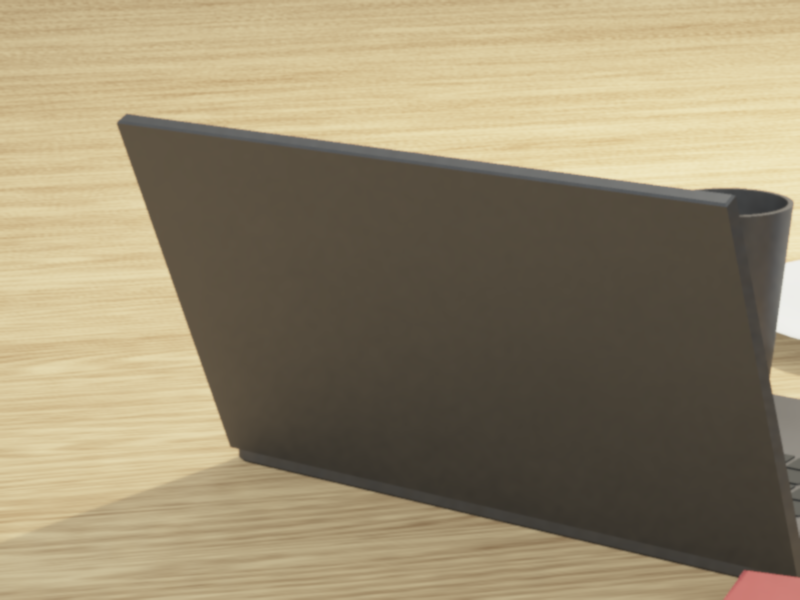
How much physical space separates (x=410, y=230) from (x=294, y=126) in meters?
1.01

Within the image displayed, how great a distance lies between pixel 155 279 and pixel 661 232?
2.166 feet

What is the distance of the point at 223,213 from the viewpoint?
1.10 metres

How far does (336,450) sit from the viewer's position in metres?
1.16

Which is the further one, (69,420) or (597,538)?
(69,420)

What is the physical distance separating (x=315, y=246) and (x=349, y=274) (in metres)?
0.02

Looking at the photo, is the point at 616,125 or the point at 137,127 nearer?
the point at 137,127

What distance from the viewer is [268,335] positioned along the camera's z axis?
3.718 feet

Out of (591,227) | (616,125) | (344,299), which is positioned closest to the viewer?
(591,227)

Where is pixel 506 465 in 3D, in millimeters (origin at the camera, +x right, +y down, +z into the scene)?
(49, 76, 1092)

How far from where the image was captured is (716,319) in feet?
3.15

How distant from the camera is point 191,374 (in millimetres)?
1352

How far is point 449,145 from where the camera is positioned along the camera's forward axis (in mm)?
1947

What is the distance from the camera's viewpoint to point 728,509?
3.366 feet

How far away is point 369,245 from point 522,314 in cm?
7.9

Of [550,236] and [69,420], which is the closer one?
[550,236]

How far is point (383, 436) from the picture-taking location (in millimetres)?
1131

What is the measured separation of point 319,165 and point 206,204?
82 millimetres

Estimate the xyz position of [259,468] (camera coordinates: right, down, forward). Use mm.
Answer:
(-71, 85, 1197)

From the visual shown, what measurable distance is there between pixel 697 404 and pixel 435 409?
0.15 meters

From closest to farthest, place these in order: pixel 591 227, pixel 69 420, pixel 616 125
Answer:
pixel 591 227
pixel 69 420
pixel 616 125

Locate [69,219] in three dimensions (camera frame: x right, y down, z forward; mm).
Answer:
(-240, -58, 1718)

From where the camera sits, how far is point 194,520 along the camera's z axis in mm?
1128
